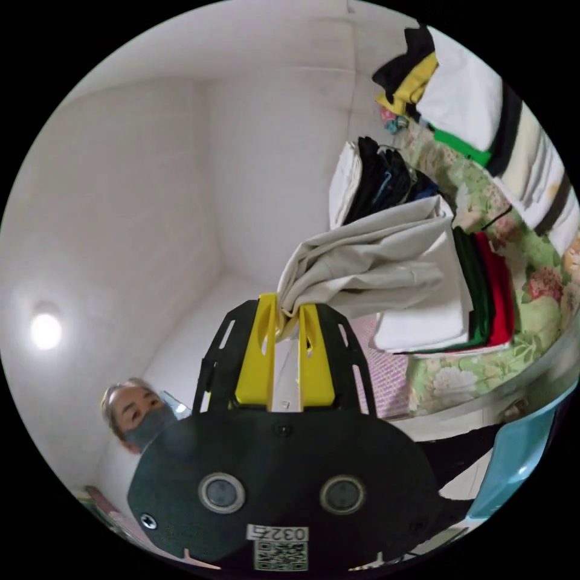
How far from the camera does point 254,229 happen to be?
2180mm

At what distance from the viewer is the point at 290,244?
7.116ft

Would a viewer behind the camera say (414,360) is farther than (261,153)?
No

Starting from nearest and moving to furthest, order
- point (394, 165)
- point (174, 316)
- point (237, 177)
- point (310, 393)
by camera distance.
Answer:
point (310, 393), point (394, 165), point (237, 177), point (174, 316)

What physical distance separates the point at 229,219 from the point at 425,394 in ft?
8.491

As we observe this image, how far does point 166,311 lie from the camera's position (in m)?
2.090

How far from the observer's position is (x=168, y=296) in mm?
2048

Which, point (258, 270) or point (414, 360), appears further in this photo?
point (258, 270)

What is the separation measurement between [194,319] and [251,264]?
128.9 cm

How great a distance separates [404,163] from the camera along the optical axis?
0.356 m

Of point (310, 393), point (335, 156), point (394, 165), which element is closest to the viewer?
point (310, 393)

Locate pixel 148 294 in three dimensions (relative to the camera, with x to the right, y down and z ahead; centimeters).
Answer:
(-177.1, -1.8, 171.0)

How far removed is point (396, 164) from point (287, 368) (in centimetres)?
227.9

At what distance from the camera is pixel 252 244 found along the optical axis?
2407mm

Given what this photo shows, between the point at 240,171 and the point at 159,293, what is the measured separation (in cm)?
182.2

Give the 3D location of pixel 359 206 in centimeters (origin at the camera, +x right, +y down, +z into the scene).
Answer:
(23.0, -29.1, 48.9)

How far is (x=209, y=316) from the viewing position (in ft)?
8.186

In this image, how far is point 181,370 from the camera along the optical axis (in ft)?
6.452

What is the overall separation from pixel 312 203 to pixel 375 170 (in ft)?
4.546

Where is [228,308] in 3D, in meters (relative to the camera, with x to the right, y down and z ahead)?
(-0.973, 0.195, 2.586)

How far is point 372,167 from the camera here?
1.251 feet

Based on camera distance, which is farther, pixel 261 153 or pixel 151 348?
pixel 151 348

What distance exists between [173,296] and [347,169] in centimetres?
254.3
